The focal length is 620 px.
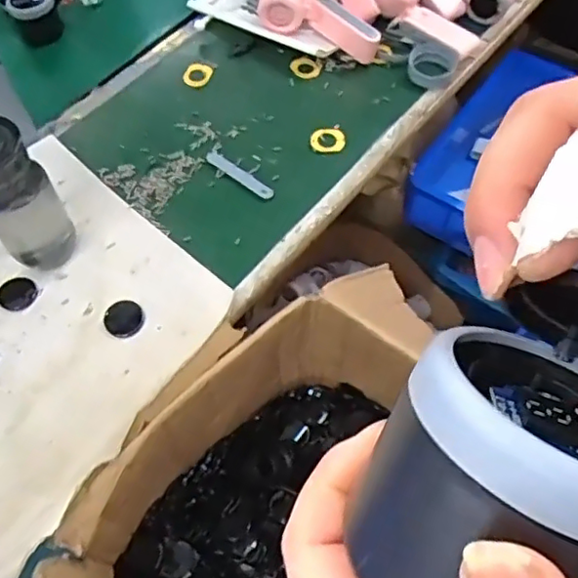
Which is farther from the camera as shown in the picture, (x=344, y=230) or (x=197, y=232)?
(x=344, y=230)

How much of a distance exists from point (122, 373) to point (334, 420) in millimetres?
331

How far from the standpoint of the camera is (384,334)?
2.039 ft

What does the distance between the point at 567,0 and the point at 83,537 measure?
49.93 inches

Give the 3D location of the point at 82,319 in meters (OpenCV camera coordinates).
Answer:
(-0.202, 0.030, 0.602)

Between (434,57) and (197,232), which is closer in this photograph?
(197,232)

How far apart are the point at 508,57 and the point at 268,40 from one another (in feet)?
2.025

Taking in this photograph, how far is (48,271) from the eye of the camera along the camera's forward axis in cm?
63.2

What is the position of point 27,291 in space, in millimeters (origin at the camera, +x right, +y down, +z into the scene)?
(-263, 2, 622)

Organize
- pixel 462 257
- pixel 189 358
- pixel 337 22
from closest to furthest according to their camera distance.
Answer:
pixel 189 358 < pixel 337 22 < pixel 462 257

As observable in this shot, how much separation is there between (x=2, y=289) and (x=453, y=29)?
62.3 centimetres

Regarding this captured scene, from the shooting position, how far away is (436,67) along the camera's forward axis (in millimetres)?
797

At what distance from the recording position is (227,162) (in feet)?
2.330

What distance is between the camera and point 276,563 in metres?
0.688

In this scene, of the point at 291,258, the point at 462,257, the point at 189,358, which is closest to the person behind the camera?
the point at 189,358

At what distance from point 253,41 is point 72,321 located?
17.39 inches

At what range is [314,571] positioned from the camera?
0.143m

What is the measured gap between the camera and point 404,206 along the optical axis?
1.122m

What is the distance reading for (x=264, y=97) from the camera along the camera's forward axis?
76.2 centimetres

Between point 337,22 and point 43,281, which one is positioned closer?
point 43,281

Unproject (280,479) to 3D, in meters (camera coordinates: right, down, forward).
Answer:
(-0.010, 0.234, 0.755)

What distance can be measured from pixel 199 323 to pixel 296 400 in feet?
0.856

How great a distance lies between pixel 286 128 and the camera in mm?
727
